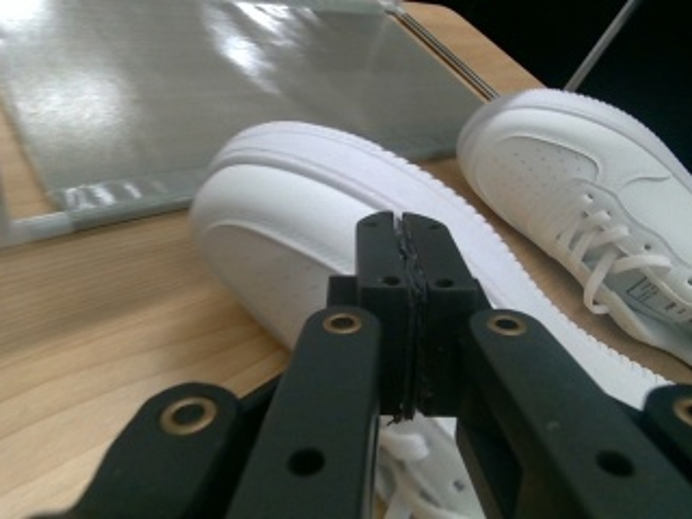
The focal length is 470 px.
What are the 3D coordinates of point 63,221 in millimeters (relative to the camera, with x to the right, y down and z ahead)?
(-135, -18, 231)

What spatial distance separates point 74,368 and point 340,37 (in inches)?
16.07

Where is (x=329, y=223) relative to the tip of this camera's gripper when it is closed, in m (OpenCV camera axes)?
(-0.015, -0.008, 0.055)

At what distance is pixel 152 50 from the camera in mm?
352

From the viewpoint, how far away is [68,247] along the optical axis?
0.23 metres

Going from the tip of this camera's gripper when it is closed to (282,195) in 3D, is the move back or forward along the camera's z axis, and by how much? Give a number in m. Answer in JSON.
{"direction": "forward", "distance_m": 0.060}

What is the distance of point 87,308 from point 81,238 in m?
0.04

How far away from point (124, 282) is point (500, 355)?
0.20 m

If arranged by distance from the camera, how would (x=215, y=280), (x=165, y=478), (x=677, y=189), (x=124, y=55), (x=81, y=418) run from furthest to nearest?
(x=124, y=55) → (x=677, y=189) → (x=215, y=280) → (x=81, y=418) → (x=165, y=478)

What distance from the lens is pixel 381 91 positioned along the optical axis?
43.8 centimetres

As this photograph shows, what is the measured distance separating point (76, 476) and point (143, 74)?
0.26 meters

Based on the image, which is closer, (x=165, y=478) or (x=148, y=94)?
(x=165, y=478)

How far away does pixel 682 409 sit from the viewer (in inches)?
2.29

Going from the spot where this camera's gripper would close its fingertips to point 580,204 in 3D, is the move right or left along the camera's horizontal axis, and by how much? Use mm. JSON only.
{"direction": "right", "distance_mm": 148}

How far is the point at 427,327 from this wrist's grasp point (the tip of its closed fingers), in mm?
28

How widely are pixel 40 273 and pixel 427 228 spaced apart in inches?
7.44

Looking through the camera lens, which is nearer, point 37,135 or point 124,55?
point 37,135

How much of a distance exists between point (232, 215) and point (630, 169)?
0.868 feet

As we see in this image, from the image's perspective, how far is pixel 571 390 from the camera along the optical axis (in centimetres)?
6.0

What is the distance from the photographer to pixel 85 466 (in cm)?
17.5

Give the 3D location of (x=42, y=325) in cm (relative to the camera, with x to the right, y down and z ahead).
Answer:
(-12.7, 2.8, 20.2)

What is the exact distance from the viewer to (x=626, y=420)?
5.4 cm

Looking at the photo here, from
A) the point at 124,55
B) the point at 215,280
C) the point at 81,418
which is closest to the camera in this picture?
the point at 81,418

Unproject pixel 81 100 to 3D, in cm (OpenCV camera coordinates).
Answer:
(-16.1, -9.7, 29.3)

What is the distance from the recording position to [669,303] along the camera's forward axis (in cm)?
28.8

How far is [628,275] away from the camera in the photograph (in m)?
0.30

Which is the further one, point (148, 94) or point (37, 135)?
point (148, 94)
